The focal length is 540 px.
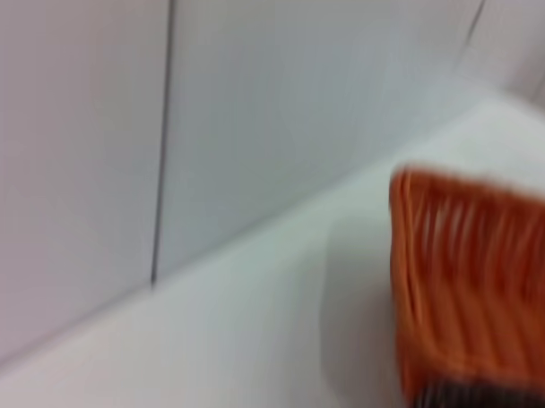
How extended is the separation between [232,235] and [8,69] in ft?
0.903

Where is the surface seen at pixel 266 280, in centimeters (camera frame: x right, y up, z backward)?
(-0.5, -6.7, -47.9)

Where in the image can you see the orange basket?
(472, 273)

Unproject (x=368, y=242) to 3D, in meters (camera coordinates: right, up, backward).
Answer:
(0.097, -0.038, -0.549)

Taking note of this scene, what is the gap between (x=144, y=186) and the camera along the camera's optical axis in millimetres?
363

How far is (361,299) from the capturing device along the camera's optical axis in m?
0.492

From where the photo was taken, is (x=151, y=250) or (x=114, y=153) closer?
(x=114, y=153)

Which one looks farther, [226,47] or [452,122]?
[452,122]

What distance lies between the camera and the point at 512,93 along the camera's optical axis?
2.896ft

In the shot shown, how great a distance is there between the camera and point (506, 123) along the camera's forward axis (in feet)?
2.715

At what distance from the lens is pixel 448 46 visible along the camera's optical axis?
0.600m

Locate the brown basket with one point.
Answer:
[480,323]

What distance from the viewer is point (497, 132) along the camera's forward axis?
801 mm

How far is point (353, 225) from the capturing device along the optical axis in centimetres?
55.8

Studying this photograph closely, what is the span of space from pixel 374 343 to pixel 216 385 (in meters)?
0.142

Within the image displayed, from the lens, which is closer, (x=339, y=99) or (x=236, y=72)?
(x=236, y=72)

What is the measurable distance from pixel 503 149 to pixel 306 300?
44.4 cm

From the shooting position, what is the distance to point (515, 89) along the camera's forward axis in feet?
2.893

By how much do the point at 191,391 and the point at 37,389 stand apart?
102 mm
